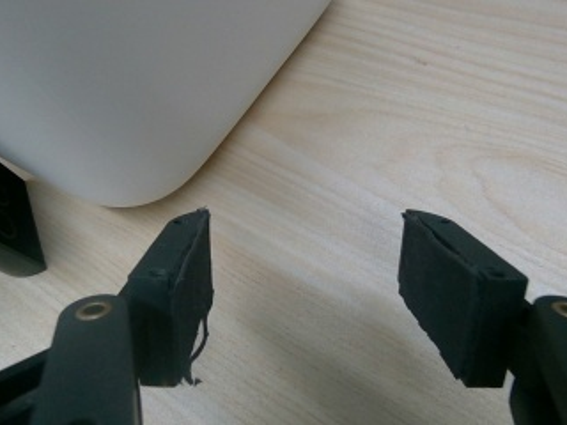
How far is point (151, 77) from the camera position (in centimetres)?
10.5

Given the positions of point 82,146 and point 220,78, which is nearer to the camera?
point 82,146

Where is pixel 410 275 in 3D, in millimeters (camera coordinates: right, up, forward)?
(30, -15, 93)

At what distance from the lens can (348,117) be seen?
0.517 feet

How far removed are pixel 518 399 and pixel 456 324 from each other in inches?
0.59

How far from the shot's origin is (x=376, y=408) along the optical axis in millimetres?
109

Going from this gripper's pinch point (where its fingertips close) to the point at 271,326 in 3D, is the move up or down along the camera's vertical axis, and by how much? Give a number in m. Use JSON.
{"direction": "down", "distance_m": 0.030}

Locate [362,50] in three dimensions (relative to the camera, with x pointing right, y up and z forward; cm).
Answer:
(3.5, 7.3, 17.4)

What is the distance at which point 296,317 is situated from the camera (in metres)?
0.123

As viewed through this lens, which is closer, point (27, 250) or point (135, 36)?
point (135, 36)

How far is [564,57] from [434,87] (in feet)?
0.176

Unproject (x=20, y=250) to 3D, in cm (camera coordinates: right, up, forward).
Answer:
(-9.1, -1.3, 13.0)

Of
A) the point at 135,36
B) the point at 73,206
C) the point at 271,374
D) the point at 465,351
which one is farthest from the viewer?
the point at 73,206

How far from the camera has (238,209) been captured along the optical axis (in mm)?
143

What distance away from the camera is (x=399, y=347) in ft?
0.378

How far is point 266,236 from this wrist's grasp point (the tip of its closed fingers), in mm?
27

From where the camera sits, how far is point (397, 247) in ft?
0.427

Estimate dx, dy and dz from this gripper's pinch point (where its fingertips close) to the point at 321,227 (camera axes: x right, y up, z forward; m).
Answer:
(0.008, 0.001, 0.024)

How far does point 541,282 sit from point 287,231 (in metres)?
0.081

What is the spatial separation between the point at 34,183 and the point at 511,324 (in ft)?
0.575

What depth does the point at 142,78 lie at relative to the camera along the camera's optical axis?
103mm

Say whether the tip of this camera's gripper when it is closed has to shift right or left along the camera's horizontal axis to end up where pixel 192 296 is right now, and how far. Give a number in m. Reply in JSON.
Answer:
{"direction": "left", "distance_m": 0.024}

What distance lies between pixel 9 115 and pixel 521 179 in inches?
6.30

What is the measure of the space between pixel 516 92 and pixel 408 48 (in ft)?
0.157

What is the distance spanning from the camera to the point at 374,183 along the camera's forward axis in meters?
0.142

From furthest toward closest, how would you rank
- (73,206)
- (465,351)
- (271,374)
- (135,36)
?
1. (73,206)
2. (271,374)
3. (135,36)
4. (465,351)

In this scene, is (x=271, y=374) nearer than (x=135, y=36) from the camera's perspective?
No
